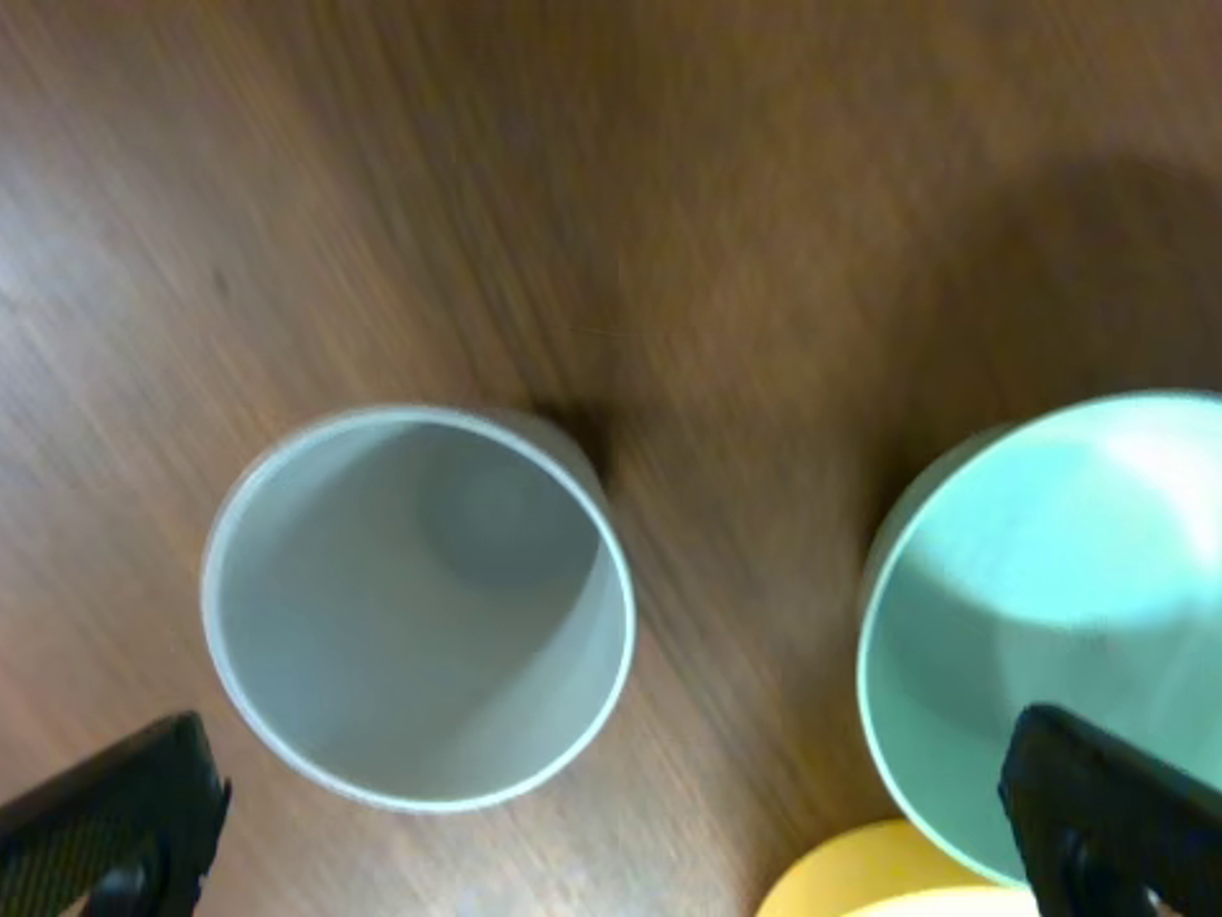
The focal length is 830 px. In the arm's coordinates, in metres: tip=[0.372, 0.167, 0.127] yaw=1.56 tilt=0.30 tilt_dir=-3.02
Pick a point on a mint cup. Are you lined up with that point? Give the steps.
Mint cup: pixel (1141, 561)
Spot straight below the gripper: (638, 503)
Error right in the image ≈ 0.138 m
Error up in the image ≈ -0.014 m
Image right, in the arm's axes = (cos(yaw), sin(yaw)) = (cos(1.56), sin(1.56)) = (0.011, 1.000)
Image up, in the arm's axes = (-sin(yaw), cos(yaw)) = (-1.000, 0.011)
Move = error right × image right + error up × image up = 0.138 × (0.011, 1.000) + (-0.014) × (-1.000, 0.011) = (0.016, 0.138) m
Target = tip + move = (0.372, 0.167) + (0.016, 0.138) = (0.388, 0.305) m
Distance to move = √(0.016² + 0.138²) = 0.139 m
Lined up (within 0.02 m)? 0.139 ≥ 0.02, so no
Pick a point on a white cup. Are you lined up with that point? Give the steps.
White cup: pixel (418, 599)
Spot straight below the gripper: (638, 503)
Error right in the image ≈ -0.058 m
Error up in the image ≈ -0.024 m
Image right, in the arm's axes = (cos(yaw), sin(yaw)) = (cos(1.56), sin(1.56)) = (0.011, 1.000)
Image up, in the arm's axes = (-sin(yaw), cos(yaw)) = (-1.000, 0.011)
Move = error right × image right + error up × image up = -0.058 × (0.011, 1.000) + (-0.024) × (-1.000, 0.011) = (0.023, -0.058) m
Target = tip + move = (0.372, 0.167) + (0.023, -0.058) = (0.395, 0.109) m
Distance to move = √(0.023² + (-0.058)²) = 0.062 m
Lined up (within 0.02 m)? 0.062 ≥ 0.02, so no
